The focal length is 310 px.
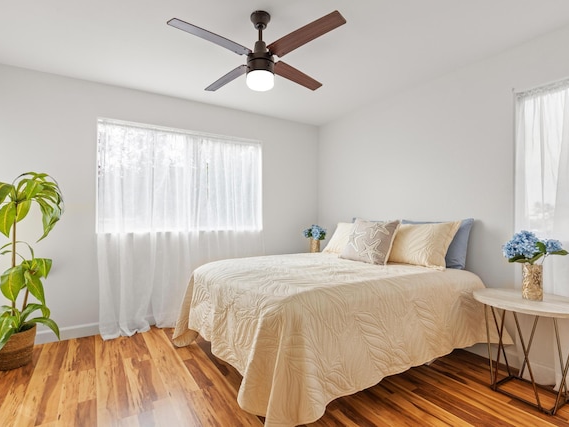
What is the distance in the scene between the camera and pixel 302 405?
1.54 metres

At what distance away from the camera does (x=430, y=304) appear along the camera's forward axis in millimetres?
2201

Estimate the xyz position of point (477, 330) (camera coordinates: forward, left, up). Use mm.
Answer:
(2423, -1480, -900)

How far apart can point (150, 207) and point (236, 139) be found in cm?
136

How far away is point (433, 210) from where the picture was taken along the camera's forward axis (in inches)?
123

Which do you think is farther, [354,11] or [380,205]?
[380,205]

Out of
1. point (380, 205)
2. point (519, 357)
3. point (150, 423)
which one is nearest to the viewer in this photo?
point (150, 423)

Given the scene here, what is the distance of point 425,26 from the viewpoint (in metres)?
2.23

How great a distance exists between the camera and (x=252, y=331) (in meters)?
1.81

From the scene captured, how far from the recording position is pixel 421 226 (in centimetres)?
288

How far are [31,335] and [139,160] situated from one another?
1834mm

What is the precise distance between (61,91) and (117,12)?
4.57 feet

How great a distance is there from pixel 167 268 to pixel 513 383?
10.5ft

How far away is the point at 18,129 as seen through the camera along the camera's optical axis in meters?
2.72

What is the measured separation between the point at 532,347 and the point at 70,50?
4.27 metres

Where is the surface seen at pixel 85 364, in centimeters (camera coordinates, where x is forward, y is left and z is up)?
(241, 159, -121)

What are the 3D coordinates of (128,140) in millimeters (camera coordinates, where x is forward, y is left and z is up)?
(3221, 1662, 776)

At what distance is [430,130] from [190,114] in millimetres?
2626

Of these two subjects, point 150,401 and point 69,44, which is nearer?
point 150,401

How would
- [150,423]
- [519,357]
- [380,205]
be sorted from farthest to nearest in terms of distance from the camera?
[380,205] → [519,357] → [150,423]

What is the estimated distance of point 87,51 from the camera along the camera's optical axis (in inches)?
96.9

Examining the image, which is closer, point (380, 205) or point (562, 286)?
point (562, 286)

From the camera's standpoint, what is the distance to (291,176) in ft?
14.5
